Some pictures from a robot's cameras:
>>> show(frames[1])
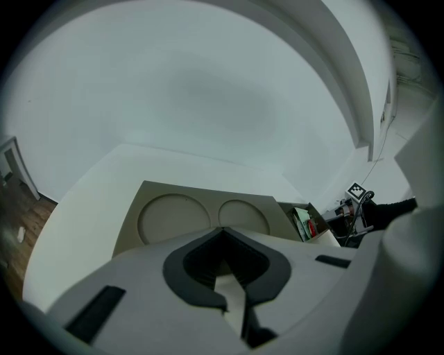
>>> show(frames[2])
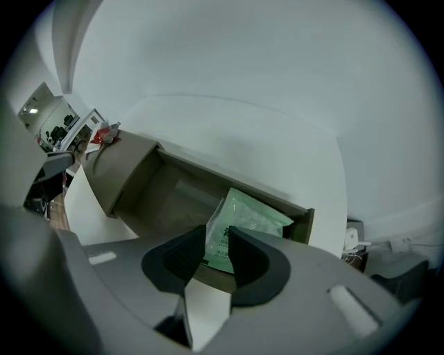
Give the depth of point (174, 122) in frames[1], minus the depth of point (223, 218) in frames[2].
199 mm
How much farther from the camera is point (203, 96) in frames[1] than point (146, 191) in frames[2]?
128 mm
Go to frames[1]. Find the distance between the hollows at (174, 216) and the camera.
roughly 107 mm
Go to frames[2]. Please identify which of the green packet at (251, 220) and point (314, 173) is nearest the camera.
the green packet at (251, 220)
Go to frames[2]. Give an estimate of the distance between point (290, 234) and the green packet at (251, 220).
roughly 57 mm
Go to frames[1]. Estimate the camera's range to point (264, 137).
roughly 420 mm
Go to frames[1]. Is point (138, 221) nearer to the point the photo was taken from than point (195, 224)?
yes
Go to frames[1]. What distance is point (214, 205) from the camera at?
roughly 141 mm
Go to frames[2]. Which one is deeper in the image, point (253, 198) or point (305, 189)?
point (305, 189)
